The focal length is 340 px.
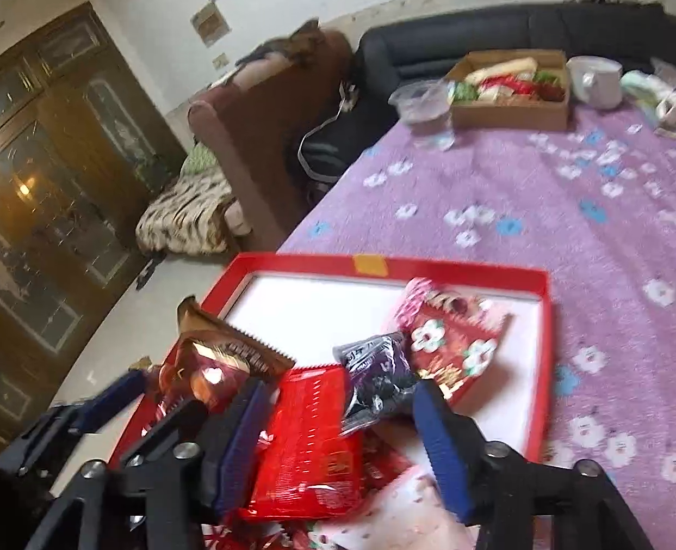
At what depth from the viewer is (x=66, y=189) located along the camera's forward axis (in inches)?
81.83

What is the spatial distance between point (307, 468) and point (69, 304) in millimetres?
3090

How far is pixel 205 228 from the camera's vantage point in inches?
65.67

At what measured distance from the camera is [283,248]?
346mm

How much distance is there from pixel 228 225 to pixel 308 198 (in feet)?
1.46

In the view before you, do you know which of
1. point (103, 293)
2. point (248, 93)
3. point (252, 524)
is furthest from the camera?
point (103, 293)

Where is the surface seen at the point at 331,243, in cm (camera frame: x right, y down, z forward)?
(-0.6, -3.0, 31.8)

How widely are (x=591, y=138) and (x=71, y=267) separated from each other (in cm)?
320.6

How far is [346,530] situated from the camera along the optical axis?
4.49 inches

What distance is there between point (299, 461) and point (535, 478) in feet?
0.36

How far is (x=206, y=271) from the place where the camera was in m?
2.06

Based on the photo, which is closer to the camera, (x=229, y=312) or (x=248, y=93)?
(x=229, y=312)

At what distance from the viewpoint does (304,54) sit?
4.027 ft

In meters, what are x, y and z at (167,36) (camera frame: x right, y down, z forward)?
(-1.376, -1.981, 1.957)

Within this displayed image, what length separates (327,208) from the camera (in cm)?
36.5

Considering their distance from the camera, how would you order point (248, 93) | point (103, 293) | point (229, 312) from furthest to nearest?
1. point (103, 293)
2. point (248, 93)
3. point (229, 312)

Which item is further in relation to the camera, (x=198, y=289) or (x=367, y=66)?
(x=198, y=289)

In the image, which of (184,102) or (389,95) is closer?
(389,95)

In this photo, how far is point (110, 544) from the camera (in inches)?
1.68

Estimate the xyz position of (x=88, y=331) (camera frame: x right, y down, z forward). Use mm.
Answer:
(-2211, 455, 2337)

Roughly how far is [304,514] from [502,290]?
6.92 inches

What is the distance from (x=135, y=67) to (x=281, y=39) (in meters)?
2.17

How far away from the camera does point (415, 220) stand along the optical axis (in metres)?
0.30
